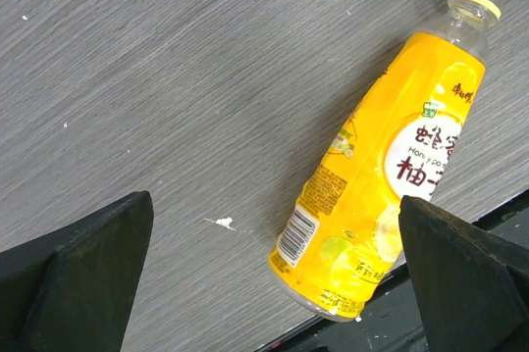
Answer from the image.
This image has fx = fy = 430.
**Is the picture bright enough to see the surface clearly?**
Yes, it is well lit and the grain of the surface is clear.

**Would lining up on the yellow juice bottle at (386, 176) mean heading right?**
Yes.

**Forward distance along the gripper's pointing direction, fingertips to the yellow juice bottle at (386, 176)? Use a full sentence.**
Counting only the direction the gripper points, the yellow juice bottle at (386, 176) is ahead of the jaw tips by 6.0 centimetres.

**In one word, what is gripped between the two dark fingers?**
nothing

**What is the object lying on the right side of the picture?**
a yellow-labelled drink bottle

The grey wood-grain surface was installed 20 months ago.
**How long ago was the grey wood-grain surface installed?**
20 months ago

